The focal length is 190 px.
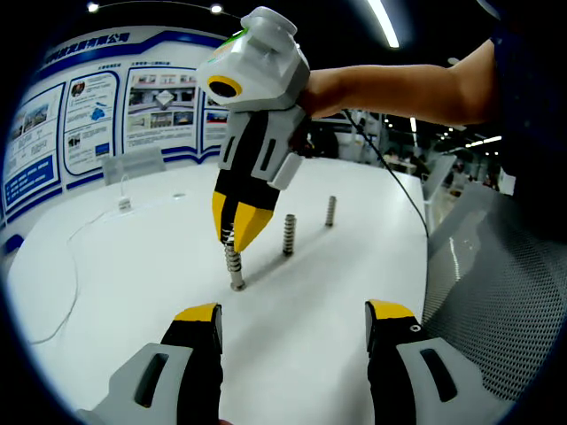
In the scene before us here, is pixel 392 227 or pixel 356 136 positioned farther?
pixel 356 136

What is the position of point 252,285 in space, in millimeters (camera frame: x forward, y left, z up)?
(199, 42, -77)

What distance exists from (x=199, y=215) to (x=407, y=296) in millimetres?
387

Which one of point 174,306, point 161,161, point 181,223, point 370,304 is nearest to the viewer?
point 370,304

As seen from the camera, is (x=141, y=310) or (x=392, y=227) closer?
(x=141, y=310)

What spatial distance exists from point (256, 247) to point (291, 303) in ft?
0.370

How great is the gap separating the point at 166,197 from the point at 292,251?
418 millimetres

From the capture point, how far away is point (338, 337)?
0.141 meters

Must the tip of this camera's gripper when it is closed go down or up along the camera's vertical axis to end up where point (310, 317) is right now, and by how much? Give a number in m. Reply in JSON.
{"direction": "down", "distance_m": 0.039}

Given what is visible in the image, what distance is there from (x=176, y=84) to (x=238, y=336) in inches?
95.53

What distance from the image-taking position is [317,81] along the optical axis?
0.137 m

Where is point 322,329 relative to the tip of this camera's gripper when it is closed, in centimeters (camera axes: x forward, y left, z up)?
(3.4, -2.8, -4.5)

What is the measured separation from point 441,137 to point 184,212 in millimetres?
5211

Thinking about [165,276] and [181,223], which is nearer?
[165,276]

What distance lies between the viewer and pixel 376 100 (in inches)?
6.27

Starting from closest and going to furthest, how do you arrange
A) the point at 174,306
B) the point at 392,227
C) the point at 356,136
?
the point at 174,306 < the point at 392,227 < the point at 356,136

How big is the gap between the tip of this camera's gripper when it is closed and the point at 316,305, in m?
0.075

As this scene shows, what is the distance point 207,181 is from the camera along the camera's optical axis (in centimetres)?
62.6

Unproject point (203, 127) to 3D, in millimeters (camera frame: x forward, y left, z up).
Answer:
(1999, 1079, 1133)

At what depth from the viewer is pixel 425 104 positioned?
150 mm

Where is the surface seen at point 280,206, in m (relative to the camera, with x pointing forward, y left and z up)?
(0.431, 0.020, 0.025)

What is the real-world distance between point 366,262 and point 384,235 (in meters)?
0.108

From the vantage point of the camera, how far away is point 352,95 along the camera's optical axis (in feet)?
0.515

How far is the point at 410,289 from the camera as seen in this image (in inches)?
7.57

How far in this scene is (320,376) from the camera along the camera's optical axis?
105mm

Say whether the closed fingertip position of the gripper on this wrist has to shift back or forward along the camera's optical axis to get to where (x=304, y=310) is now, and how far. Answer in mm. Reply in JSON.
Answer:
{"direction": "forward", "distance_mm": 56}

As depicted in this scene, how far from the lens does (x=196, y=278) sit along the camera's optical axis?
198 millimetres
